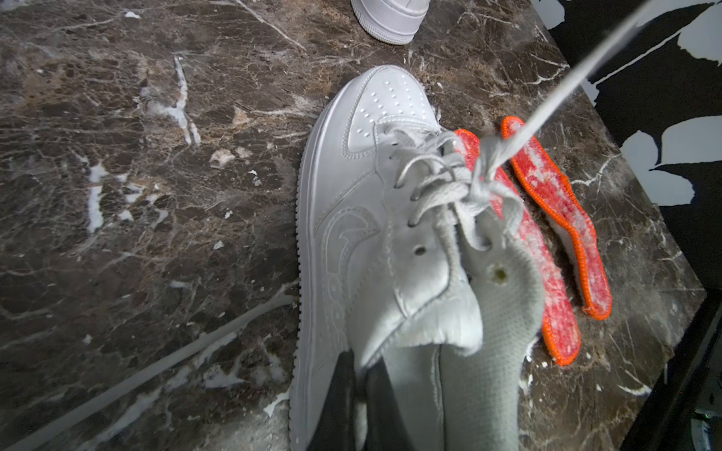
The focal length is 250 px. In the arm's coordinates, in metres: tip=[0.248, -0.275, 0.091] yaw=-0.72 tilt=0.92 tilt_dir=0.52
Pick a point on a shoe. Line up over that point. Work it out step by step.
Shoe: at (389, 19)
Where the gripper would land: (335, 356)
Error right in the image ≈ 0.058 m
Error up in the image ≈ 0.283 m
Image right, in the arm's axes = (cos(yaw), sin(yaw)) = (cos(-0.72), sin(-0.72)) = (0.752, -0.659)
Image up, in the arm's axes = (-sin(yaw), cos(yaw)) = (0.659, 0.752)
Move = error right × image right + error up × image up = 0.058 × (0.752, -0.659) + 0.283 × (0.659, 0.752) = (0.230, 0.175) m
Target = tip + move = (0.248, -0.275) + (0.230, 0.175) = (0.478, -0.100) m
Length of the move = √(0.230² + 0.175²) = 0.289 m
Already lined up (within 0.02 m)? 0.289 ≥ 0.02, so no
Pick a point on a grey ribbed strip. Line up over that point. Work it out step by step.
Grey ribbed strip: at (86, 409)
Where the gripper would land: (335, 356)
Error right in the image ≈ -0.103 m
Error up in the image ≈ -0.022 m
Image right, in the arm's axes = (cos(yaw), sin(yaw)) = (cos(-0.72), sin(-0.72)) = (0.752, -0.659)
Image up, in the arm's axes = (-sin(yaw), cos(yaw)) = (0.659, 0.752)
Move = error right × image right + error up × image up = -0.103 × (0.752, -0.659) + (-0.022) × (0.659, 0.752) = (-0.092, 0.051) m
Target = tip + move = (0.248, -0.275) + (-0.092, 0.051) = (0.156, -0.224) m
Length of the move = √((-0.092)² + 0.051²) = 0.105 m
Already lined up (within 0.02 m)? 0.105 ≥ 0.02, so no
